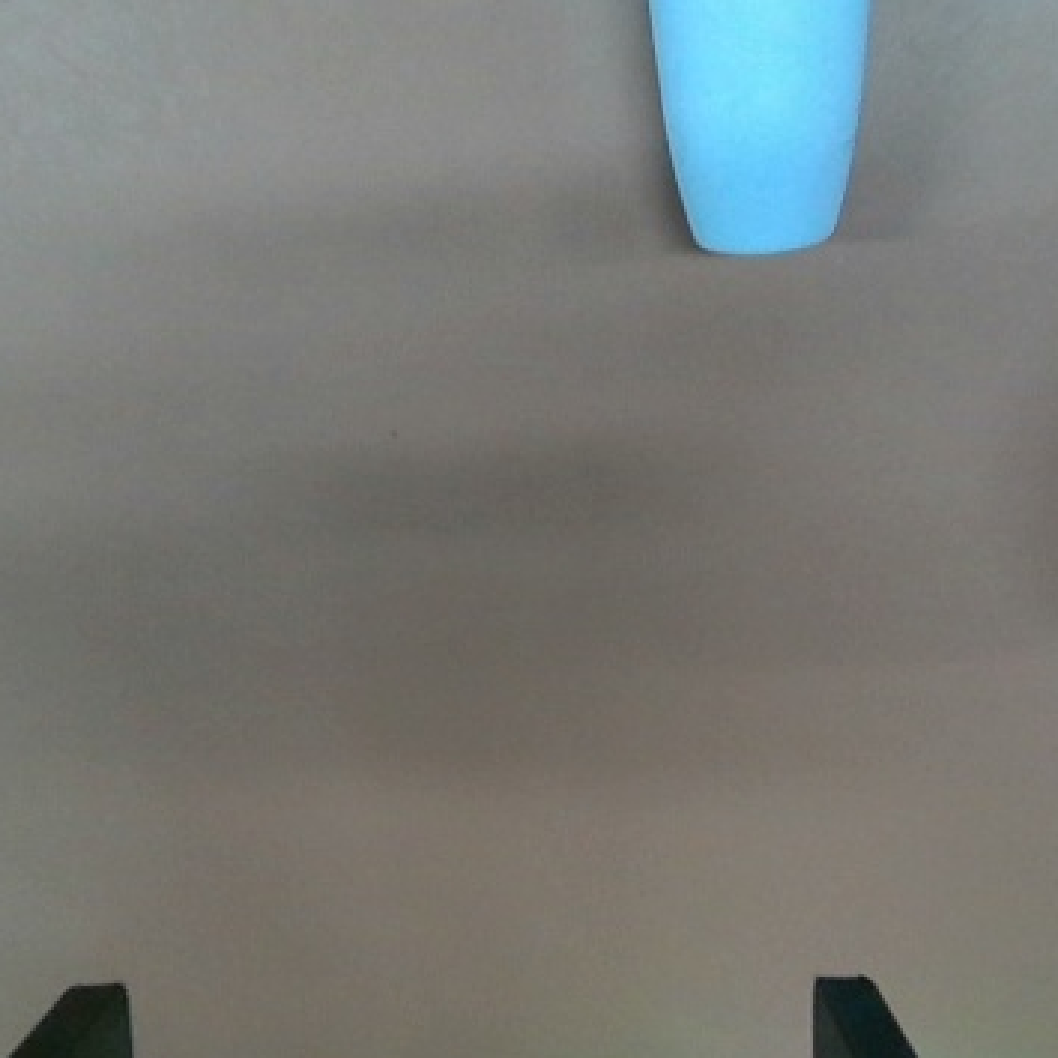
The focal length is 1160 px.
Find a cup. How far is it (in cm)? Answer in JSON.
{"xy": [760, 10], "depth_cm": 37.1}
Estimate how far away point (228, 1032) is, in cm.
74.3
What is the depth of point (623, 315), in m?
0.493
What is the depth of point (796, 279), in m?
0.471
